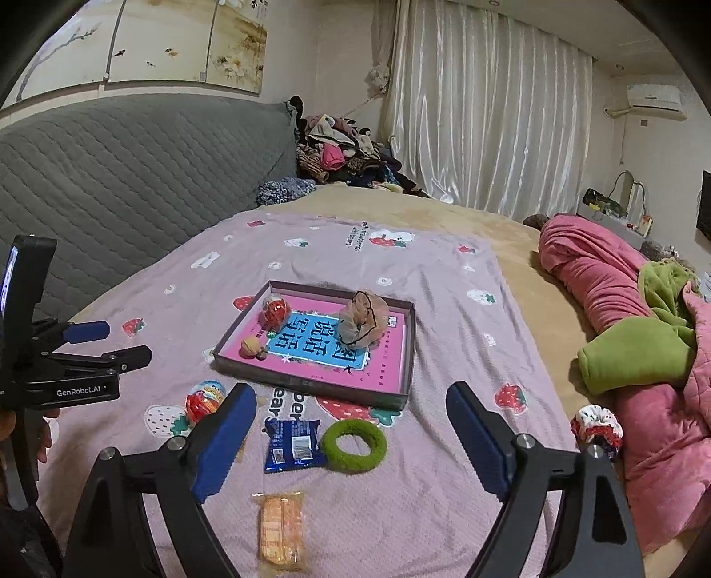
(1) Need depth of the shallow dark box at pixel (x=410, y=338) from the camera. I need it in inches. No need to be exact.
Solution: about 18 inches
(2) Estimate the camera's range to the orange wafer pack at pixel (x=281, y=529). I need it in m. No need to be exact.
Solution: about 0.19 metres
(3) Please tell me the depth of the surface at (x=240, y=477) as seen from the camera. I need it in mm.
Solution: about 253 millimetres
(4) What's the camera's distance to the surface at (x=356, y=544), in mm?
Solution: about 202 millimetres
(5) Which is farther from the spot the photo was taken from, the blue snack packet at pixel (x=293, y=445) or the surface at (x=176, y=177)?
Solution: the surface at (x=176, y=177)
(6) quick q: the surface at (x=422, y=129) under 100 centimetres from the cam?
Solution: no
